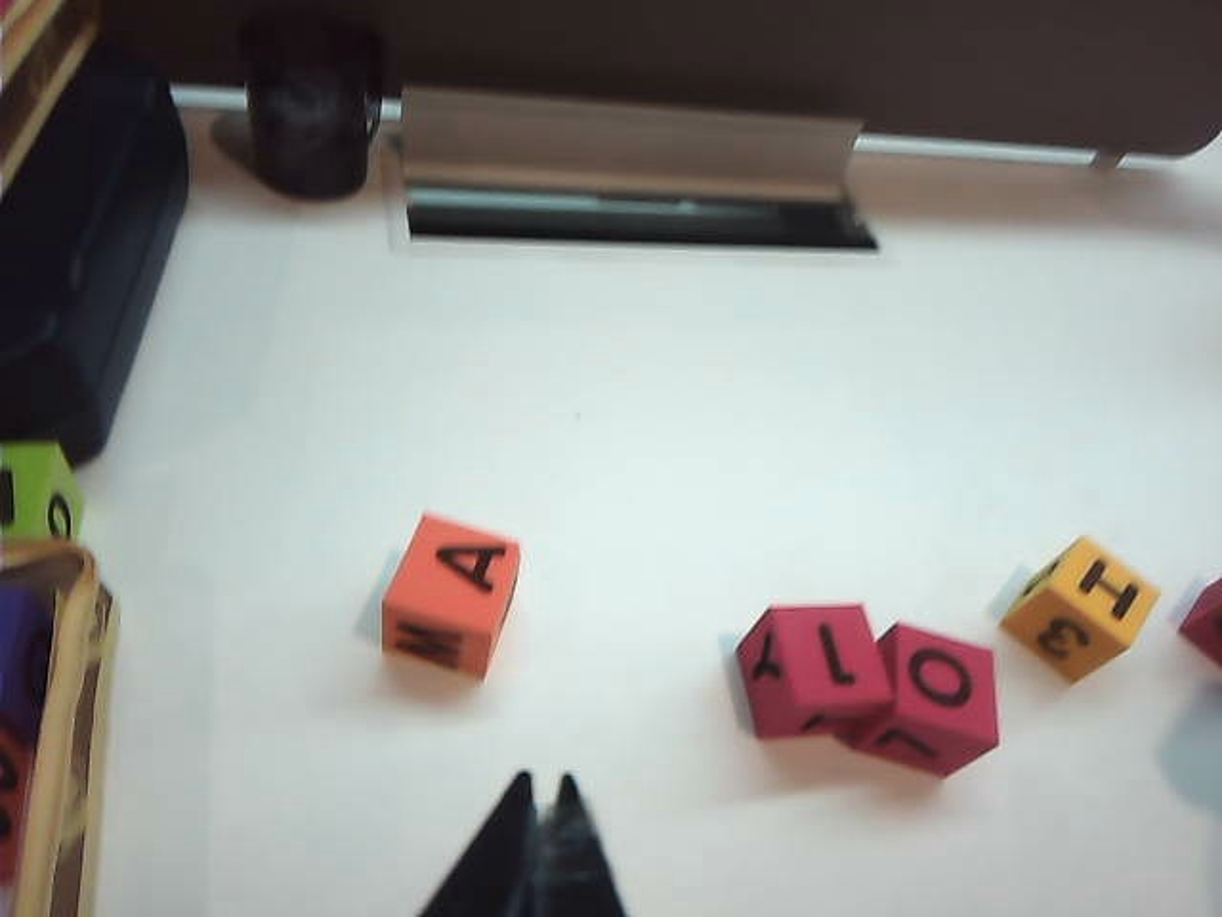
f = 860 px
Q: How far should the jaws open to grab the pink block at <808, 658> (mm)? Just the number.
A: 67
